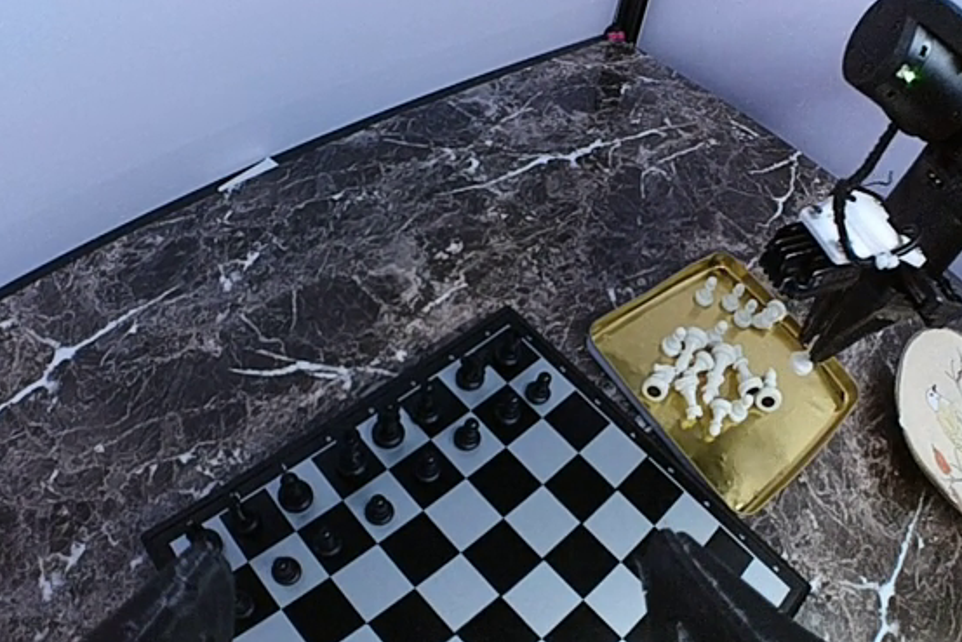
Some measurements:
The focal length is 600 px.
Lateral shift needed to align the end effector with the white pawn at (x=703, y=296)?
I'd say 21.5 cm right.

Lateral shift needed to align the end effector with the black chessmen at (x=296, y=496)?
I'd say 7.3 cm left.

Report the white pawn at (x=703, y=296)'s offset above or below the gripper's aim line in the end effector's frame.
It's 11.8 cm down in the gripper's frame.

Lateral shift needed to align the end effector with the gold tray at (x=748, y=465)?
I'd say 21.4 cm right.

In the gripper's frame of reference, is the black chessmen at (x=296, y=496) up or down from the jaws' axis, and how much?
It's 14.8 cm down.

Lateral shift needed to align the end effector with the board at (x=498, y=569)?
I'd say 3.5 cm right.

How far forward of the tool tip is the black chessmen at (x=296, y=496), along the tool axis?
Looks like 15.6 cm.

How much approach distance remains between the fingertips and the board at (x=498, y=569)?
13.4 cm.

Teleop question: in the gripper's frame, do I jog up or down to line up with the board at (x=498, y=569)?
Move the gripper down.

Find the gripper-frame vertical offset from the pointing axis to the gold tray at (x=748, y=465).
The gripper should go 18.1 cm down.

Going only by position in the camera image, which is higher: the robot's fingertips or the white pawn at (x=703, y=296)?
In the camera image, the white pawn at (x=703, y=296) appears higher than the robot's fingertips.

